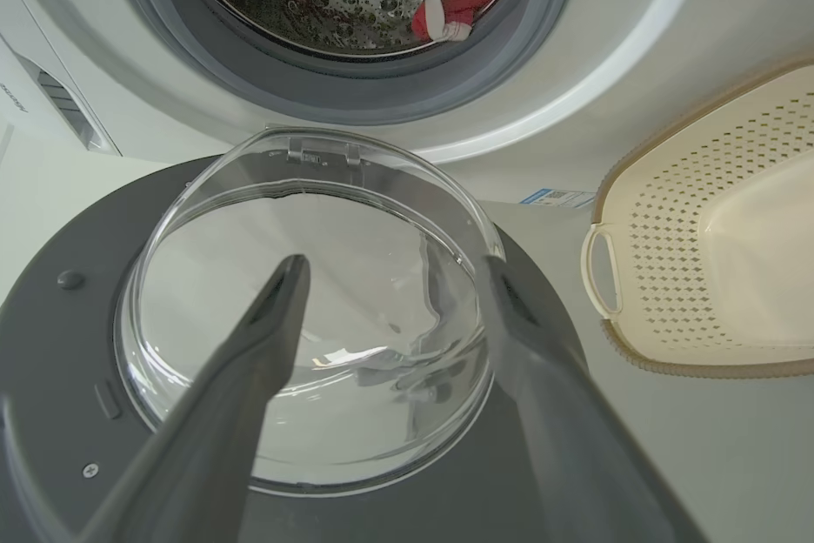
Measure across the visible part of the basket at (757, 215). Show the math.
Real span ≈ 24.9 cm
Edges: (757, 77), (757, 377)
Span in the image = 377 - 77 = 300 px
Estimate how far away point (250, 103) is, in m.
0.443
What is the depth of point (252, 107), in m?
0.448
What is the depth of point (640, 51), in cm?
32.2
